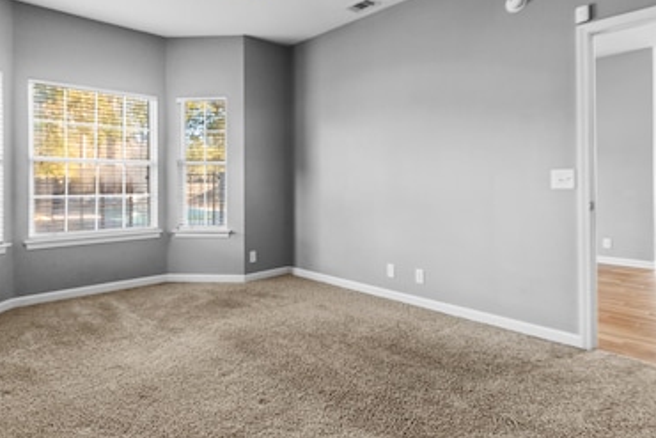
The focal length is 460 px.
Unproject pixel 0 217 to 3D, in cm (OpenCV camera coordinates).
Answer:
(-296, -2, 405)

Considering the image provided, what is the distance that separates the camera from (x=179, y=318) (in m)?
3.98

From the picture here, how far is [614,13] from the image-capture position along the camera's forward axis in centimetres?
305

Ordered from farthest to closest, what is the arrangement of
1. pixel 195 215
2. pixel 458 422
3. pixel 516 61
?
pixel 195 215 > pixel 516 61 > pixel 458 422

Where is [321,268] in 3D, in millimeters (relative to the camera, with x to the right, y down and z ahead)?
(-87, 554, 5436)

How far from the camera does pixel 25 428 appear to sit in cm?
221

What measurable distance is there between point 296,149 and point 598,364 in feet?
12.3

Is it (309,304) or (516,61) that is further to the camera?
(309,304)

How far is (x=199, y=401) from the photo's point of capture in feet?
8.26

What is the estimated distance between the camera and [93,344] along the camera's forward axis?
3332 millimetres

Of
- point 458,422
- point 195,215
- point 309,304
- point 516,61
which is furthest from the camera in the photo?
point 195,215

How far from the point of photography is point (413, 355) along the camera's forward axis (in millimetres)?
3225

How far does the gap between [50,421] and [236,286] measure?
9.46ft

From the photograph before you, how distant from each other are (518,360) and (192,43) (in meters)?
4.51

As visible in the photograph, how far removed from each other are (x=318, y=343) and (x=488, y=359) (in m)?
1.15

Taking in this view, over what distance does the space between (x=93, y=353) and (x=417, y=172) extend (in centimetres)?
304

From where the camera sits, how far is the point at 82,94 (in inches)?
180

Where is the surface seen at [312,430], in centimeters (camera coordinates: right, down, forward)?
(-8, 98, 225)

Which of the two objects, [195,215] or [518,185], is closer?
[518,185]

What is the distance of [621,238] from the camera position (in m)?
6.67

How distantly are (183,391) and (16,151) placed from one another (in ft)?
10.0

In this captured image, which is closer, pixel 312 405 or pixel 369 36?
pixel 312 405

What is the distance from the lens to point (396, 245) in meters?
4.63
